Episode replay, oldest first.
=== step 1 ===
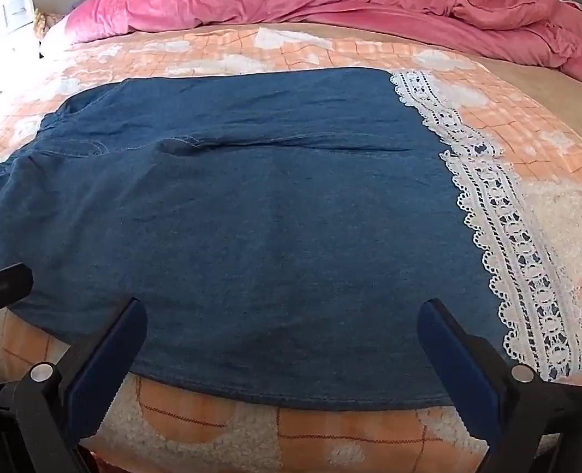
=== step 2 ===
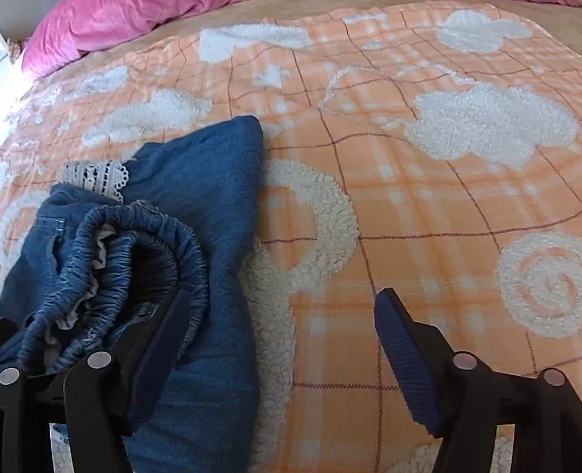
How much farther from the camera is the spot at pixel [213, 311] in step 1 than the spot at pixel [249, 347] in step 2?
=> 2.7 cm.
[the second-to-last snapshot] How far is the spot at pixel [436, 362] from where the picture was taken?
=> 9.2 cm.
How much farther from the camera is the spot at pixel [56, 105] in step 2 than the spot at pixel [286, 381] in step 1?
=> 29.0 cm.
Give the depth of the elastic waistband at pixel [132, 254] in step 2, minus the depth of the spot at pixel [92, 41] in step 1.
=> -60.6 cm.
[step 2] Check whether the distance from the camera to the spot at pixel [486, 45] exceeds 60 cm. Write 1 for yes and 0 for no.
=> 0
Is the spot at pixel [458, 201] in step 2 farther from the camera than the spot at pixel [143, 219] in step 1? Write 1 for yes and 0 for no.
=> 0
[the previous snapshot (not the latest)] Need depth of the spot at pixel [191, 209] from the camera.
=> 22.1 cm.
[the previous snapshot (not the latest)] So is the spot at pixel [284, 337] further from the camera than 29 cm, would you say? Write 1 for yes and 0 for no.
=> 0
